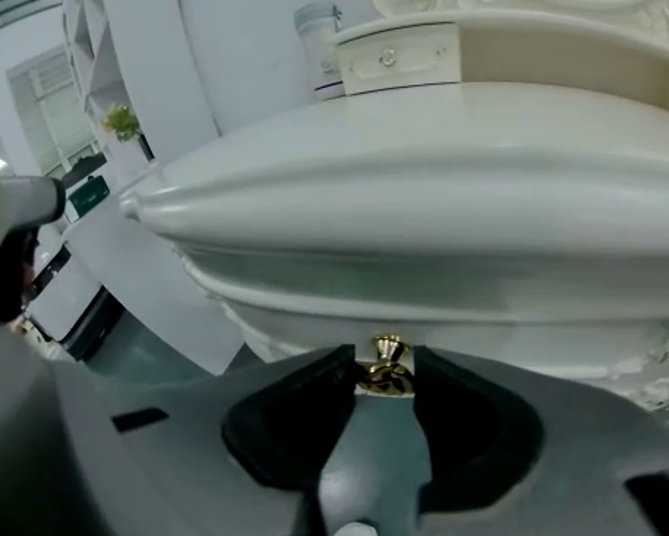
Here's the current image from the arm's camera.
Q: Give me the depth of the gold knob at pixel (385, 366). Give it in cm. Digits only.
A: 10.1
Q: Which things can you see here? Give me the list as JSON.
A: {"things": ["gripper with black fingertips", "gold knob", "white furniture with curved front", "potted plant", "white shelves", "window"]}
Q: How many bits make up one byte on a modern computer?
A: Eight bits
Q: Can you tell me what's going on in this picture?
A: A gripper with black fingertips is at a gold knob on a curved white piece of furniture, in a room with white shelves and a plant.
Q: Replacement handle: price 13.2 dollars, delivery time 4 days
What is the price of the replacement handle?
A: 13.2 dollars
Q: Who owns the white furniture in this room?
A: Can't tell from the photo.
